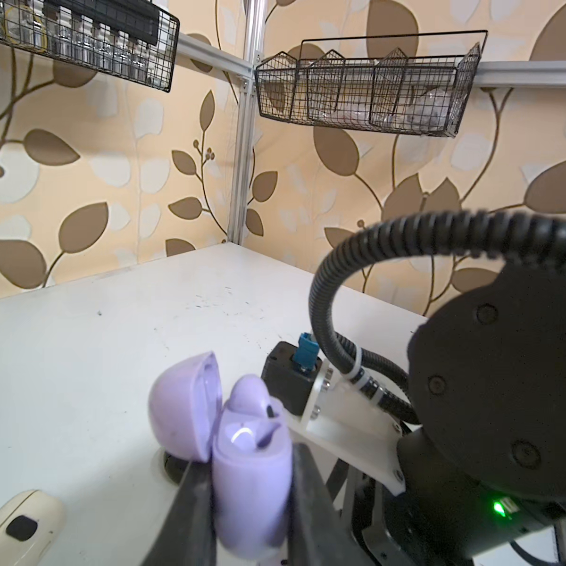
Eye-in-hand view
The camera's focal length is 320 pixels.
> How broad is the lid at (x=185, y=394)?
2.0 centimeters
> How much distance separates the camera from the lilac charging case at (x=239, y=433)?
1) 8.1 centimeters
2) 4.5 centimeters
1)
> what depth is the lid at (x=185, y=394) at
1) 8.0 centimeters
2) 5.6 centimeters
1)
